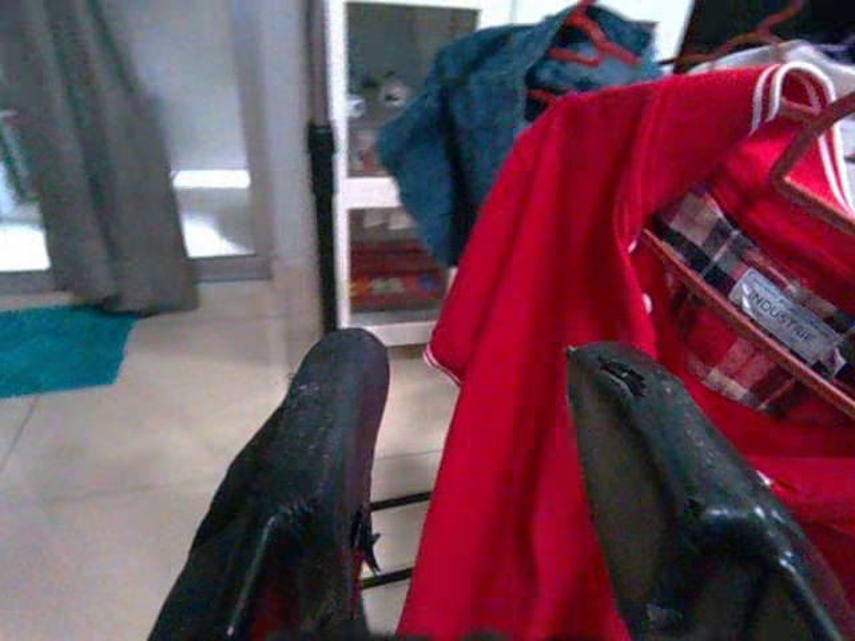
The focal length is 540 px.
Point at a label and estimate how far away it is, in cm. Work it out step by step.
Location: (755, 294)
Endpoints: (770, 333), (794, 303)
Size in pixels = sqrt((794 - 770)^2 + (333 - 303)^2) = 38 px
Real size: about 1.8 cm
Distance from the camera = focal length * real size / size in pixels = 540 * 1.8 / 38 = 25.6 cm
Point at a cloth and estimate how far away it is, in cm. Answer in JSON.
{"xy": [556, 274], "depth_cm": 33.6}
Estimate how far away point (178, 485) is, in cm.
93.6
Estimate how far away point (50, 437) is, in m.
0.994
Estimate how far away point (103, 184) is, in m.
1.077
